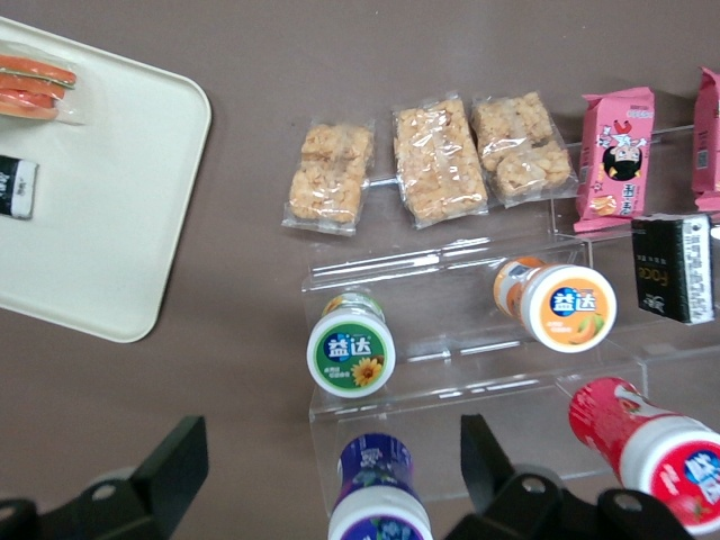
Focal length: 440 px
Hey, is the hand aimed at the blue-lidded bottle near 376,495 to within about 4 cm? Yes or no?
No
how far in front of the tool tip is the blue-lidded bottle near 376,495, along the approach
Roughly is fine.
About 6 cm.
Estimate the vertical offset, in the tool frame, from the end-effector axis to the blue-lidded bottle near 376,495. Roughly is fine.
Down: 7 cm.
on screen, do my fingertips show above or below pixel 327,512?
Above.
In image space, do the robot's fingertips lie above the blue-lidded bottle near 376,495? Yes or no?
Yes.
